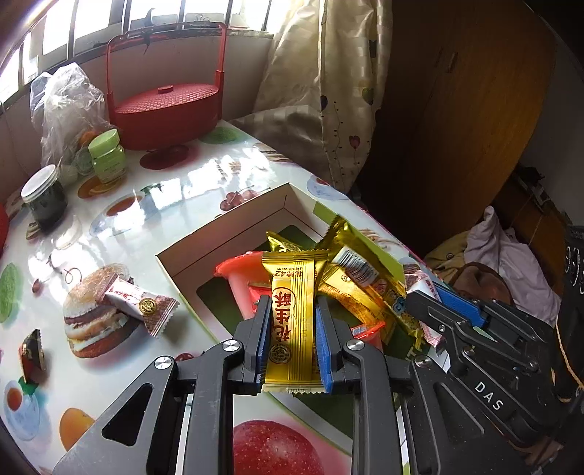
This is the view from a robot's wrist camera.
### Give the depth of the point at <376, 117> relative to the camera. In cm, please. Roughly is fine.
Approx. 55 centimetres

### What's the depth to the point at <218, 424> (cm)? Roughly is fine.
Approx. 4 centimetres

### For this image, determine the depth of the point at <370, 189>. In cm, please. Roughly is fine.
Approx. 89 centimetres

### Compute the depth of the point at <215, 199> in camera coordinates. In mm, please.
Approx. 244 millimetres

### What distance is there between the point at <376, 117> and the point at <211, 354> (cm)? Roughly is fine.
Approx. 70 centimetres

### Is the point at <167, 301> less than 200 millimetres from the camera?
Yes

